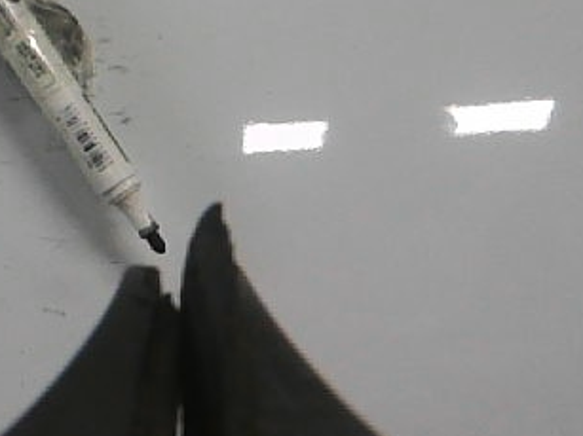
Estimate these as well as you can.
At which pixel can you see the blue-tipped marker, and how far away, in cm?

not in view

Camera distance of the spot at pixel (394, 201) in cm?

33 cm

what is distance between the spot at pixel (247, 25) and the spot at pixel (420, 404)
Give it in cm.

14 cm

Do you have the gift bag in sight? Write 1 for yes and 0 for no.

0

